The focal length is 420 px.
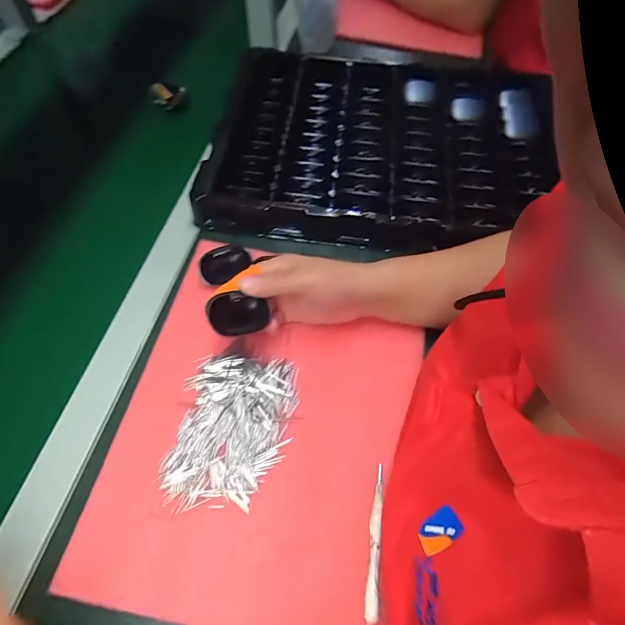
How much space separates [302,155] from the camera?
22.65 inches

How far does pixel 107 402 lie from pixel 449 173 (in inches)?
18.42

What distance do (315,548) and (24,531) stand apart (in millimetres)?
227

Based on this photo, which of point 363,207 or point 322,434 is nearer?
point 322,434

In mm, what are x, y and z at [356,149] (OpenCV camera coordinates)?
(58, -214, 550)

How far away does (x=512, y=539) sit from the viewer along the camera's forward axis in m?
0.184

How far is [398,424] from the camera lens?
378mm

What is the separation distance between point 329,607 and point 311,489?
8.2cm

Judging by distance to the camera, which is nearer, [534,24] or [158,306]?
[158,306]

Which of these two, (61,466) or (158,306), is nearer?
(61,466)

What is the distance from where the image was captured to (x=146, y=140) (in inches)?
35.85

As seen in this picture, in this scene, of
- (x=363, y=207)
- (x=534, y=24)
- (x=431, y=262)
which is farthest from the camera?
(x=534, y=24)

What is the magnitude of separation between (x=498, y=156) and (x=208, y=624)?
592 millimetres

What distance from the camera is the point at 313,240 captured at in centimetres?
50.4

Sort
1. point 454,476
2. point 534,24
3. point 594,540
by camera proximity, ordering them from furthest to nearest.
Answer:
point 534,24, point 454,476, point 594,540

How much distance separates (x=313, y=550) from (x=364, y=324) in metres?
0.212

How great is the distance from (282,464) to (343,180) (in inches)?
13.33

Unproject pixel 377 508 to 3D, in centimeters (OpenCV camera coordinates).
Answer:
(5.3, 15.9, 33.9)

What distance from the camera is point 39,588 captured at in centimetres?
31.5

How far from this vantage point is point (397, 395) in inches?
15.45

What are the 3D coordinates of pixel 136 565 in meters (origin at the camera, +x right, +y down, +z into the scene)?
(-0.133, 0.193, 0.319)

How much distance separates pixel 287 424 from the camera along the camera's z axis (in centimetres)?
38.0

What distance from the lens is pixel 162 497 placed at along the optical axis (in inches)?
13.56
